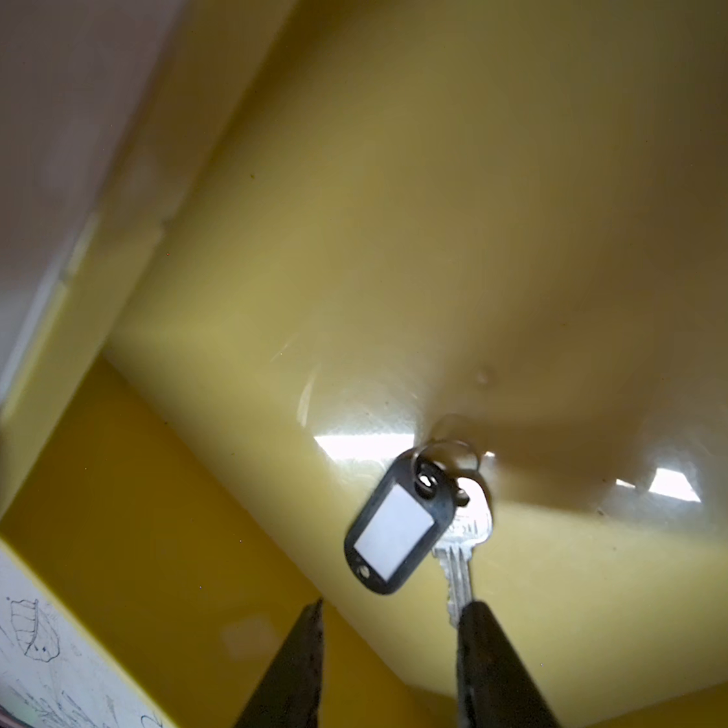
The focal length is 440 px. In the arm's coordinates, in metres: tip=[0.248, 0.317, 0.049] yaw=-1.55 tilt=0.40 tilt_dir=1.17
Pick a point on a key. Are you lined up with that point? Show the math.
Key: pixel (467, 532)
Spot straight below the gripper: (439, 538)
Offset right in the picture ~ 0.007 m
Offset up in the picture ~ 0.001 m
Picture right, in the arm's axes = (cos(yaw), sin(yaw)) = (cos(-1.55), sin(-1.55)) = (0.021, -1.000)
Picture up, in the arm's axes = (-sin(yaw), cos(yaw)) = (1.000, 0.021)
Move = offset right * picture right + offset up * picture up = 0.007 * (0.021, -1.000) + 0.001 * (1.000, 0.021) = (0.001, -0.007) m
Target = tip + move = (0.248, 0.317) + (0.001, -0.007) = (0.249, 0.310) m
Length of the move = sqrt(0.001**2 + (-0.007)**2) = 0.007 m
Lined up (within 0.02 m)? 0.007 < 0.02, so yes
